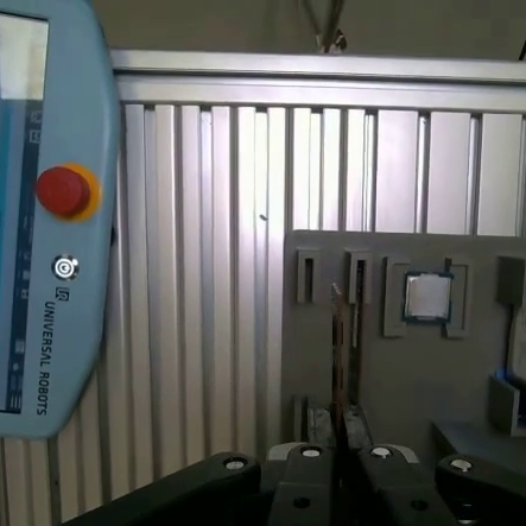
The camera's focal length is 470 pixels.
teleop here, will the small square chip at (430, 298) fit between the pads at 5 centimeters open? yes
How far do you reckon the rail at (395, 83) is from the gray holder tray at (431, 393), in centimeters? 23.3
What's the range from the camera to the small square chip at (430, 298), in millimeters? 339
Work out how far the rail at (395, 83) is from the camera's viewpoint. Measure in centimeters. 34.1
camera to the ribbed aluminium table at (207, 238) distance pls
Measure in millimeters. 345
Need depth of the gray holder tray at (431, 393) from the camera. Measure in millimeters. 360
